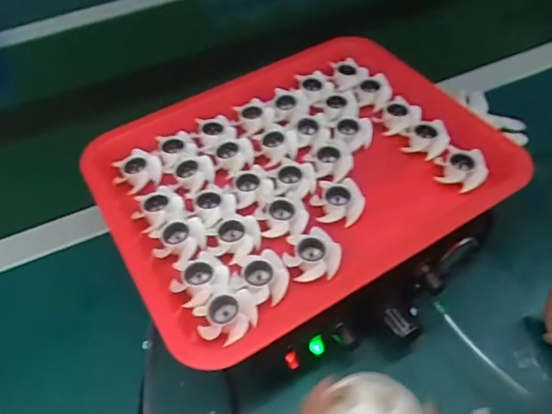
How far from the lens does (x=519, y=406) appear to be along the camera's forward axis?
1.197 ft

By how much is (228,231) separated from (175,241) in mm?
45

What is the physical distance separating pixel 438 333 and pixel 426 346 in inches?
0.61

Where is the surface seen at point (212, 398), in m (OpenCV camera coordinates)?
(-0.051, 0.154, 0.381)

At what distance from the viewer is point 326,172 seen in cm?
42.7

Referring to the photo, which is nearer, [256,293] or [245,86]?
[256,293]

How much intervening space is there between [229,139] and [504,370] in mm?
308

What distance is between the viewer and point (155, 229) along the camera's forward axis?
40.1cm

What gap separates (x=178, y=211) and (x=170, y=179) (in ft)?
0.124

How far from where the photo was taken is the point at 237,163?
435 mm

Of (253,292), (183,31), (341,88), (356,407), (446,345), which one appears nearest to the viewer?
(356,407)

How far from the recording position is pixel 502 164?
1.333 ft

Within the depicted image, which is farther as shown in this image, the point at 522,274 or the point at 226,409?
the point at 522,274

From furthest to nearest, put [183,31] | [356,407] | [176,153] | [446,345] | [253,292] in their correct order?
[183,31], [176,153], [446,345], [253,292], [356,407]

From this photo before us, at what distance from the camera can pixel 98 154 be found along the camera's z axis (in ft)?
1.419

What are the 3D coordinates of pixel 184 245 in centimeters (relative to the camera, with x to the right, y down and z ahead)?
(-7.4, 3.2, 38.5)

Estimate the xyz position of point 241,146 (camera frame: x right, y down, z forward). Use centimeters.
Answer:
(-3.2, -5.6, 44.4)

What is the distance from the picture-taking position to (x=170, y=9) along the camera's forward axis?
0.853 metres

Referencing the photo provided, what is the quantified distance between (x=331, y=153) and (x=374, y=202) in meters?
0.070

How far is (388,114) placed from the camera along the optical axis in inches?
18.25

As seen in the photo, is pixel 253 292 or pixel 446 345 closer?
pixel 253 292

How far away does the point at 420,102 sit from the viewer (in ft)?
1.505

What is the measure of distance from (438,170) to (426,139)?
3.4cm
